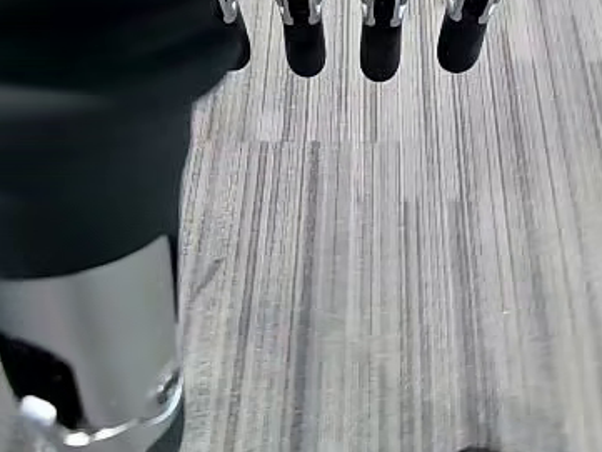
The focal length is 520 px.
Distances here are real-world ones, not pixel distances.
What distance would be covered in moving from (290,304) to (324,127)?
0.780 feet

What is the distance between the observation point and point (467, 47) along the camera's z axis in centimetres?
16.3

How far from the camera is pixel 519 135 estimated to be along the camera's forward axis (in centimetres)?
65.7

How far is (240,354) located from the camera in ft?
1.922

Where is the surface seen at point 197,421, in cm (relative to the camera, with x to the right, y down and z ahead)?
(-10.5, 20.0, 56.6)

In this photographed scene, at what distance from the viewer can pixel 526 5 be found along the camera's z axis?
739 millimetres

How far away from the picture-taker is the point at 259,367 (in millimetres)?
579

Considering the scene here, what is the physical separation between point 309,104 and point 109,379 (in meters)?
0.647

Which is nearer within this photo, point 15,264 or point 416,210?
point 15,264

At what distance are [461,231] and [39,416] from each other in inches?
22.65

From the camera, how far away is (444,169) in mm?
649

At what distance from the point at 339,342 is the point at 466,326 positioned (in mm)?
141

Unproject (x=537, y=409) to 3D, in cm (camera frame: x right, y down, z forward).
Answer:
(24.5, 18.9, 53.8)

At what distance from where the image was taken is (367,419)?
0.550 m

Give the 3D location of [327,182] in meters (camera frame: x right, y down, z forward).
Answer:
(0.033, -0.054, 0.656)

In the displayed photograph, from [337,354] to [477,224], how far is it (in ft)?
0.741

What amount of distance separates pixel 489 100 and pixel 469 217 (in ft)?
0.575

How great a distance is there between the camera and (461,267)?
600 millimetres

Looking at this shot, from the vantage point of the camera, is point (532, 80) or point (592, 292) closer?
point (592, 292)

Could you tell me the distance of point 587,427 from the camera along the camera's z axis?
20.74 inches

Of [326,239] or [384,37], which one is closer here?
[384,37]

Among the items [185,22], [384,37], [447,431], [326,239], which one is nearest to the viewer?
[185,22]

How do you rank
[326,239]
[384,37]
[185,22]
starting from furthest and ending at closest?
1. [326,239]
2. [384,37]
3. [185,22]
